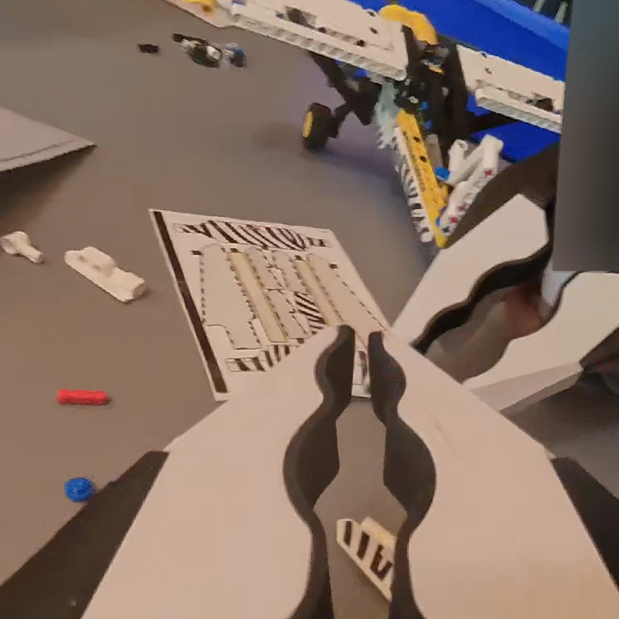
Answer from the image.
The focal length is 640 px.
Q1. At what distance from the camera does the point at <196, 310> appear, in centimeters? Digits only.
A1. 28.7

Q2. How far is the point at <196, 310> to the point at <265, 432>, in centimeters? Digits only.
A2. 19.2

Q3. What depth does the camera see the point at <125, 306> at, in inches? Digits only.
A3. 10.9

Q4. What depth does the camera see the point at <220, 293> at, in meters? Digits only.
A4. 0.302

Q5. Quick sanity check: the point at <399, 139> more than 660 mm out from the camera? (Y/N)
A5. N

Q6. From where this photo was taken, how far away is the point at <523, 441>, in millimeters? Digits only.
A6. 94

